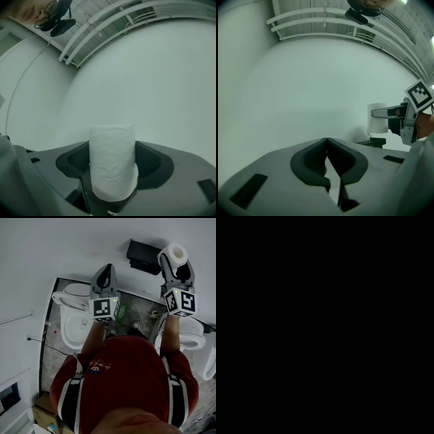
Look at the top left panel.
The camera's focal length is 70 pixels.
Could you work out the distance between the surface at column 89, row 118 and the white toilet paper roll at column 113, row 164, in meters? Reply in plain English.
Estimated: 0.279 m.
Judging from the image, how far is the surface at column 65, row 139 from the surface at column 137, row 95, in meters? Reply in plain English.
They're about 0.572 m apart.
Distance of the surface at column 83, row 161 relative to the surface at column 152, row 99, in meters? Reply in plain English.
Looks like 0.214 m.
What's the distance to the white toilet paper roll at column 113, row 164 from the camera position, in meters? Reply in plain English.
The white toilet paper roll at column 113, row 164 sits about 0.067 m away.
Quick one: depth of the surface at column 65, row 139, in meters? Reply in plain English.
Roughly 0.440 m.
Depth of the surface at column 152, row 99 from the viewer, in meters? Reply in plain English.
Depth: 0.169 m.
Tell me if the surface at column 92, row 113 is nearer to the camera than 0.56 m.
Yes
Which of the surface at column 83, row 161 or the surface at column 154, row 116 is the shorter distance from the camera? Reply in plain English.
The closer one is the surface at column 83, row 161.
